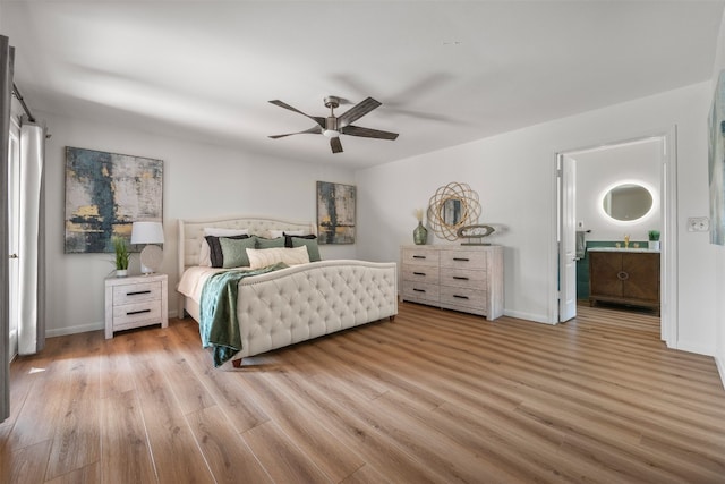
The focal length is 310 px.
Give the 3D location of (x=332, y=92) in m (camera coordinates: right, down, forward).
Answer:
(-0.27, -1.33, 2.73)

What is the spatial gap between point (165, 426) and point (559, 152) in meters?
4.26

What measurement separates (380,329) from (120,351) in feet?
8.10

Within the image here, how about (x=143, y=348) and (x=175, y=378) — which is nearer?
(x=175, y=378)

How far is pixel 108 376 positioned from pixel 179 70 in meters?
2.37

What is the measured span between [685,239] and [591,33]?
79.7 inches

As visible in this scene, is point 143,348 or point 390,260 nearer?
point 143,348

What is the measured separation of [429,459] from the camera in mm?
1411

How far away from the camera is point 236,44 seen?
2072 mm

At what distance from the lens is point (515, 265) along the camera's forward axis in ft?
12.7

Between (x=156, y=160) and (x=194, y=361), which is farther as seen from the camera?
(x=156, y=160)

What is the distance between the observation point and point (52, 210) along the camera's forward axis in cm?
329

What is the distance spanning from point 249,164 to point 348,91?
99.5 inches

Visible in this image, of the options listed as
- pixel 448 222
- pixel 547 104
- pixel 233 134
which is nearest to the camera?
pixel 547 104

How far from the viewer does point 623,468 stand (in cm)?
134

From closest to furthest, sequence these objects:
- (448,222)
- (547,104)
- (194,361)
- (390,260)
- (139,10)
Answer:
(139,10) < (194,361) < (547,104) < (448,222) < (390,260)

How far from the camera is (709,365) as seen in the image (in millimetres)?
2379

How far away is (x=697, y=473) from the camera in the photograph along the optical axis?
1312 mm

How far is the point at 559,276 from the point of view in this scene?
11.7 feet

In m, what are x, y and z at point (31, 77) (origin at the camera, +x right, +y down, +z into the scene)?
(-2.67, -1.32, 2.48)

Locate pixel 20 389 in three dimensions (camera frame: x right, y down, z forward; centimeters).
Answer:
(-229, 99, 206)

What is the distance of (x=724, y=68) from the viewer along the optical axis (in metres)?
1.83

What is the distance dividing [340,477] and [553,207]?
11.4 ft
